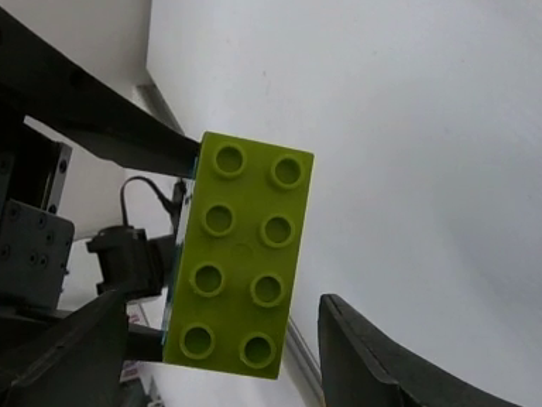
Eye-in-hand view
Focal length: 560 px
What's the camera depth reading for the green brick?
(A) 0.147 m
(B) 0.255 m
(C) 0.442 m
Answer: (A) 0.147 m
How far must I translate sideways so my jaws align with the green brick?
Answer: 0.003 m right
